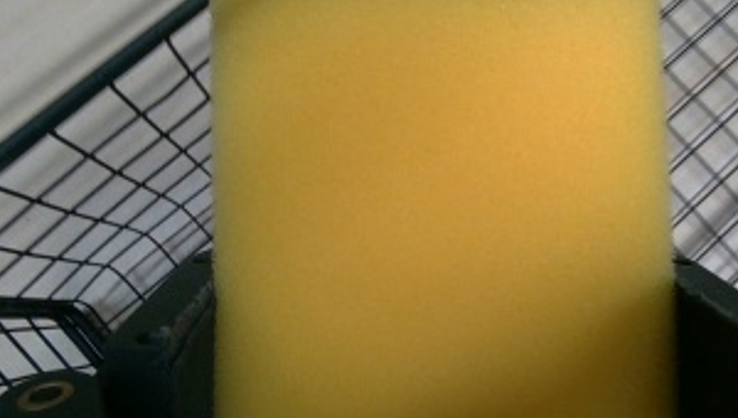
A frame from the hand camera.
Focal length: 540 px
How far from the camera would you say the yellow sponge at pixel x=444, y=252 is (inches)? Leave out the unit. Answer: 3.0
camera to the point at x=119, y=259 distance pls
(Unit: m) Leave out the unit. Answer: 0.160
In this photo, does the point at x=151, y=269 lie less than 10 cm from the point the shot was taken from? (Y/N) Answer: N
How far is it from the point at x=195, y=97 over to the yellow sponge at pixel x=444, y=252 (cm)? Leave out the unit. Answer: 12.1
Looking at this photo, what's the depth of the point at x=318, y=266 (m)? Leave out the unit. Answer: 0.076
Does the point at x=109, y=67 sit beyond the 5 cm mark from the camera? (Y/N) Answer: Y
